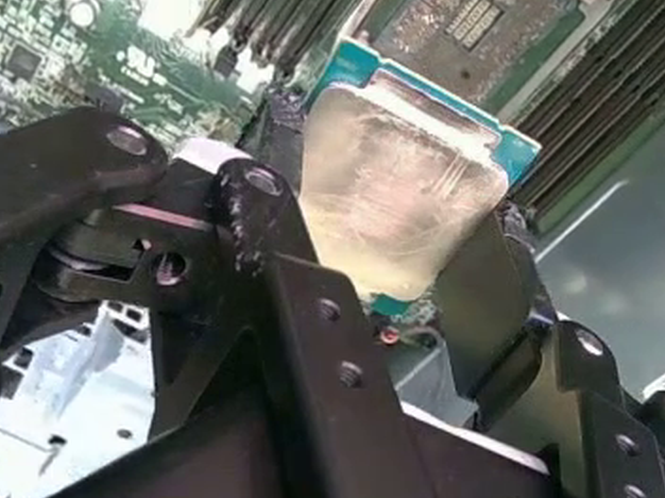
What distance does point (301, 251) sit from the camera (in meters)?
0.101

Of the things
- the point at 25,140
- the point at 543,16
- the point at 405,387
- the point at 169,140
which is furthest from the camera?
the point at 405,387

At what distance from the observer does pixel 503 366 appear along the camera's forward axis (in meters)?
0.126

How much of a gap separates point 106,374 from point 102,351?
0.041 feet

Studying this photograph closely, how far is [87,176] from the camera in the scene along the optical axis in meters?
0.093

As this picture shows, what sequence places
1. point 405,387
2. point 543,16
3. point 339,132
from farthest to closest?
1. point 405,387
2. point 543,16
3. point 339,132

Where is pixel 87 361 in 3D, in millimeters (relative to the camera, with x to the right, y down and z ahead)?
(-95, 43, 291)

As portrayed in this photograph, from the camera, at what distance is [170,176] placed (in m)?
0.114

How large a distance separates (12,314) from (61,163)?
20 mm

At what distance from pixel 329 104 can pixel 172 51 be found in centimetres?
16.9

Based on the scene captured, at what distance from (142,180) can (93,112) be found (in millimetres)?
14

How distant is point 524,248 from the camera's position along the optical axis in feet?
0.469

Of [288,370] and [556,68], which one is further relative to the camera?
[556,68]

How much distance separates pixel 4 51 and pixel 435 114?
213 mm

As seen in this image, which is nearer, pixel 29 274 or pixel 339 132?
pixel 29 274

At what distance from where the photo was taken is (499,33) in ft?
0.908

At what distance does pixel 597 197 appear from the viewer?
1.032ft

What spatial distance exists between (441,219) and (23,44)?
0.680ft

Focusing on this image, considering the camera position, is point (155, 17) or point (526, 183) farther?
point (526, 183)

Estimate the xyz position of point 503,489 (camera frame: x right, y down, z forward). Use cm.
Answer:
(1.9, 2.7, 8.6)

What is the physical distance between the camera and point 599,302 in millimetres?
285

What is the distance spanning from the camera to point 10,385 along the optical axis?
298 millimetres

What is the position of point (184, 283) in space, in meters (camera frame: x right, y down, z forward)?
(-0.021, 0.005, 0.109)
